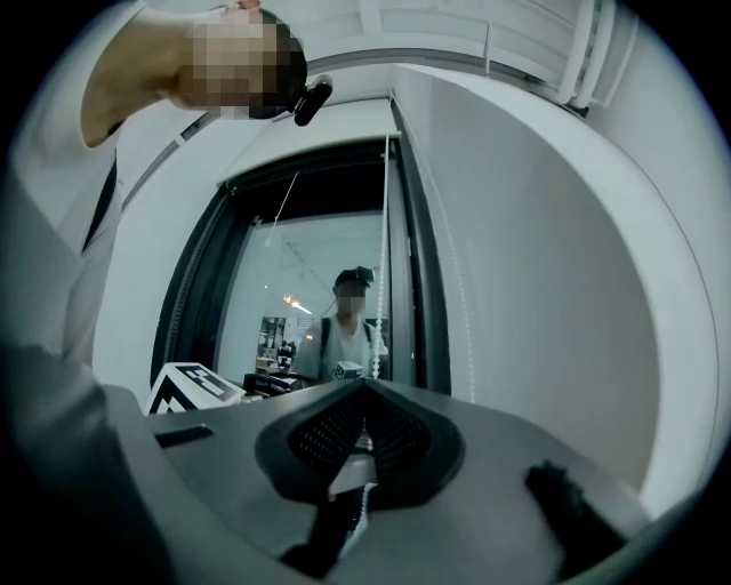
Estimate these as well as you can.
The vector from the surface at <249, 254> to the surface at <431, 347> has a length of 0.79 metres.
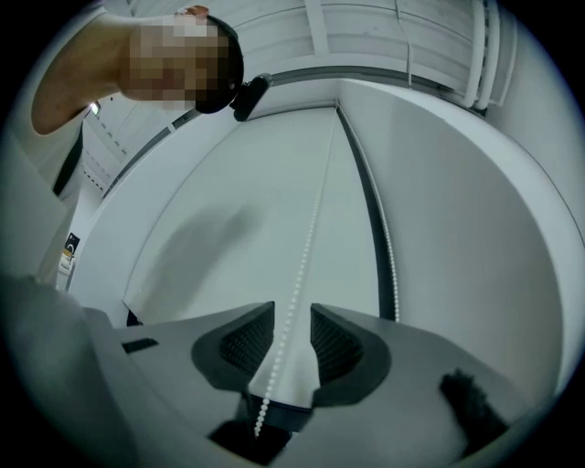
The vector from the surface at <218, 182> to the surface at <328, 207> has a length of 0.40 metres.
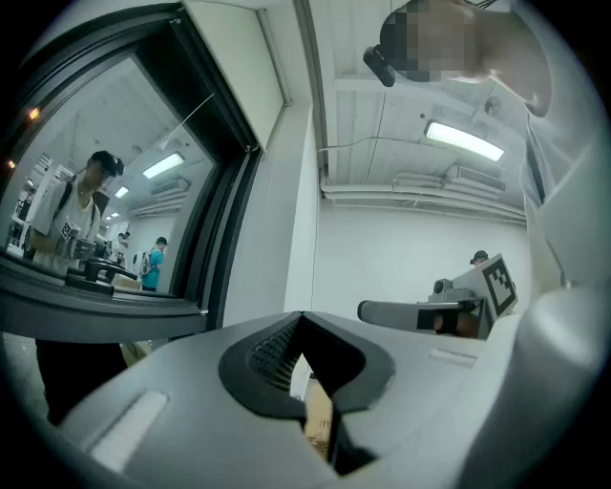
The vector from the surface at <189, 293> to the surface at <301, 223> has a length of 0.53 metres.
